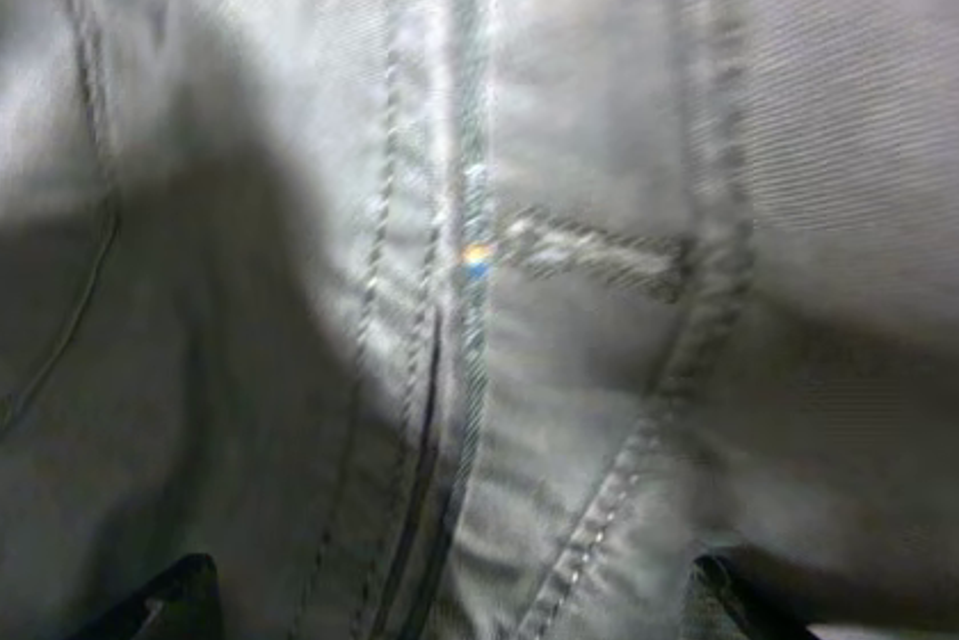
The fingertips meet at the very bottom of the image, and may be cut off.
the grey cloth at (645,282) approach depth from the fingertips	0.026 m.
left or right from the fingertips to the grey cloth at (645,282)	Right.
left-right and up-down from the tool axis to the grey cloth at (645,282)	Right: 0.027 m and up: 0.036 m.
